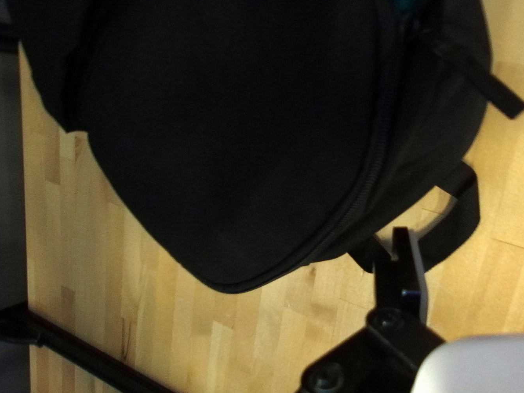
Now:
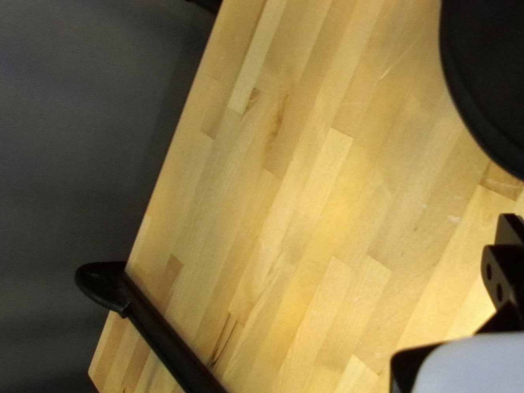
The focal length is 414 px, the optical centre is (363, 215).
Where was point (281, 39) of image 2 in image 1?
hidden
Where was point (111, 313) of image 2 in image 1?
[31, 346]
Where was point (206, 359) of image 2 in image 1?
[119, 356]
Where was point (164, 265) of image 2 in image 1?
[59, 296]
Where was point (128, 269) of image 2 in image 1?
[31, 307]
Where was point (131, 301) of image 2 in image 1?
[41, 332]
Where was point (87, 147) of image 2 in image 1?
out of view
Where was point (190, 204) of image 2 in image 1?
[61, 242]
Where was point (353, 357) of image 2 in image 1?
[214, 322]
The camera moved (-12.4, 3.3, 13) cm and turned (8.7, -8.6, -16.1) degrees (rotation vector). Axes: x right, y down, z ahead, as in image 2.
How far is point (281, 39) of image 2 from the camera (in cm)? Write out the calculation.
In image 1: hidden, so can't triangulate
Estimated depth ≈ 40.0 cm
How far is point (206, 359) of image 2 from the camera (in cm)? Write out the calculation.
In image 1: (119, 356)
Lens distortion: small
Corrected for the turn = (119, 356) rotated by (-8.7, 8.6, 16.1) degrees = (150, 350)
Shift in x = 150 - 206 = -56 px
Pixels from centre = 150 - 363 = -213 px
Depth = (focal length * move right - pixels from centre * move ahead) / shift = (414 * (-12.4) - (-213) * 13) / (-56) = (-5133.6 - (-2769)) / (-56) = -2364.6 / (-56) = 42.2 cm
